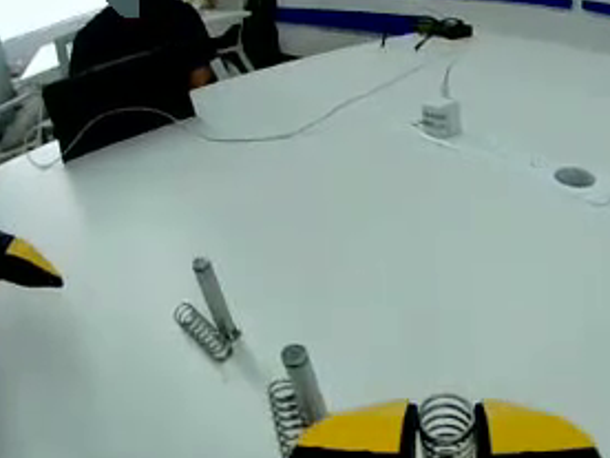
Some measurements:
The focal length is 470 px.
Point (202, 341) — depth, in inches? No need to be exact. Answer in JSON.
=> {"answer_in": 11}
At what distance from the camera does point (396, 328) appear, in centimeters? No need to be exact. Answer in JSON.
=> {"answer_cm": 27}
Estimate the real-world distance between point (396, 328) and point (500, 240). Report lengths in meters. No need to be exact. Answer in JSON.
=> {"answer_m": 0.12}
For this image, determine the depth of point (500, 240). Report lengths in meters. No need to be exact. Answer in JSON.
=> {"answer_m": 0.32}
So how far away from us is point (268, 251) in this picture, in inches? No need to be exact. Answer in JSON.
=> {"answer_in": 14}
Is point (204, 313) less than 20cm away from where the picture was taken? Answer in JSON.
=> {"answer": false}
